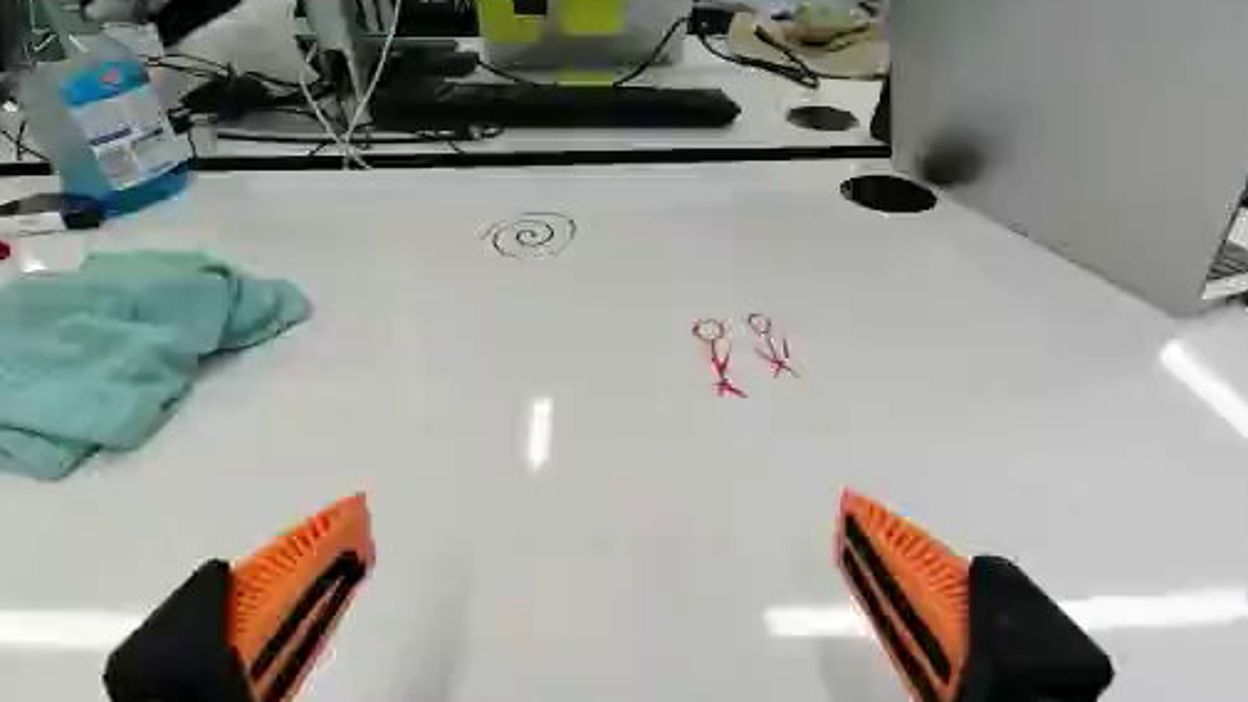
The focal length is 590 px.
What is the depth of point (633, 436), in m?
0.32
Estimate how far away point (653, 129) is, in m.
0.71
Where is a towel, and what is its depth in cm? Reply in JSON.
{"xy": [70, 364], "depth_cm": 33.8}
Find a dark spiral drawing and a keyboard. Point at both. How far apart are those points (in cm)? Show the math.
Dark spiral drawing: at (532, 236), depth ≈ 51.5 cm
Keyboard: at (451, 105), depth ≈ 69.3 cm
Gap in the image plane ≈ 22.9 cm
Depth gap = 69.3 - 51.5 = 17.8 cm
Straight-line distance = √(gap in the image plane² + depth gap²) = √(22.9² + 17.8²) = 29.0 cm
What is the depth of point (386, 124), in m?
0.69
